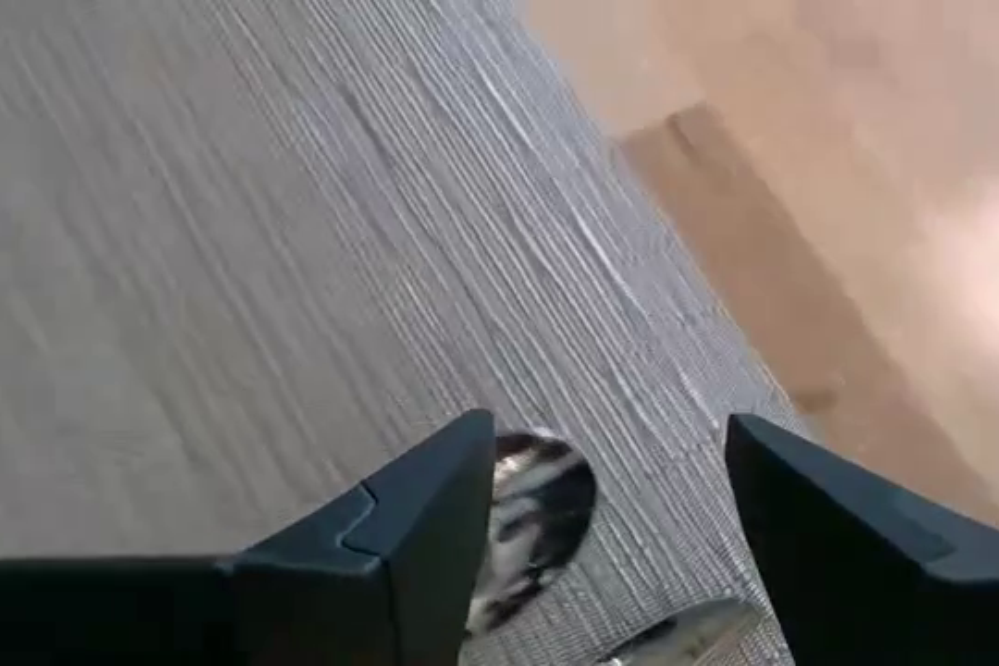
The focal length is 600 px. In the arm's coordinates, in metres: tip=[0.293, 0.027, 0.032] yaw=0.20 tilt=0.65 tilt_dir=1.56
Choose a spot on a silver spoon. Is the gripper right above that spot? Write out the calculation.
Silver spoon: at (544, 480)
Where the gripper would land: (568, 456)
Offset right in the picture ≈ -0.006 m
Offset up in the picture ≈ -0.006 m
Picture right, in the arm's axes = (cos(yaw), sin(yaw)) = (cos(0.20), sin(0.20)) = (0.980, 0.199)
Picture up, in the arm's axes = (-sin(yaw), cos(yaw)) = (-0.199, 0.980)
Move = offset right · picture right + offset up · picture up = -0.006 · (0.980, 0.199) + (-0.006) · (-0.199, 0.980) = (-0.005, -0.007) m
New position = tip + move = (0.293, 0.027) + (-0.005, -0.007) = (0.288, 0.020) m
Length of the move = √((-0.005)² + (-0.007)²) = 0.009 m
Lined up (within 0.02 m)? 0.009 < 0.02, so yes
